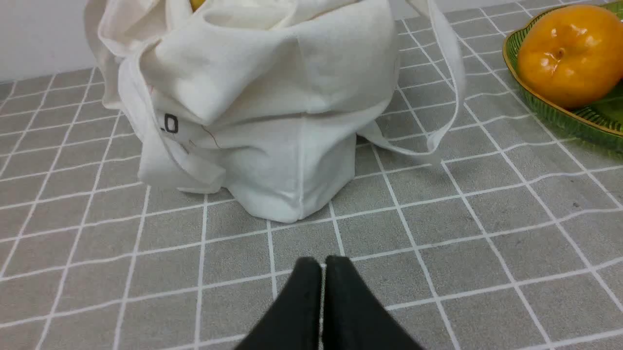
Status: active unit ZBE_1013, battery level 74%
(1) quick q: the point at [34, 17] farther from cam than the point at [435, 276]? True or false?
Solution: True
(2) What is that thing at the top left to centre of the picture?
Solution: It's a white fabric bag with loose straps.
(3) Pick the farther one: the point at [36, 84] or the point at [564, 43].
Solution: The point at [36, 84]
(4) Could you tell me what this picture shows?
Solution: A robot's dark gripper points over a grey checked cloth with a white fabric bag on it and a round orange fruit in a green dish off to the side.
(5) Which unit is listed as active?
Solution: The active unit is ZBE_1013.
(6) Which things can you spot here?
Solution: White cloth bag, orange fruit, green dish, checked tablecloth, dark gripper
(7) Let me know the depth of the bag at [272, 107]. (in millimeters)
Solution: 245 millimeters
